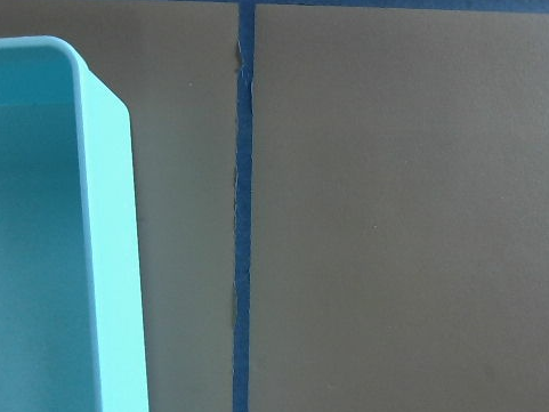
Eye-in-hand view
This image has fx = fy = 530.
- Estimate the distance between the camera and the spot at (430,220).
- Around 33.9 cm.
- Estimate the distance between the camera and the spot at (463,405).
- Around 34.5 cm.
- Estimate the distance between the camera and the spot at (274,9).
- Around 33.3 cm.
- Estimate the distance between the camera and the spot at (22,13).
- Around 33.3 cm.
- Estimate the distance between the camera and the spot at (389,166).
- Around 33.7 cm.
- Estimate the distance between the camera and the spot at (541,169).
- Around 33.7 cm.
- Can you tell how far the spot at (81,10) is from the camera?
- Around 33.3 cm.
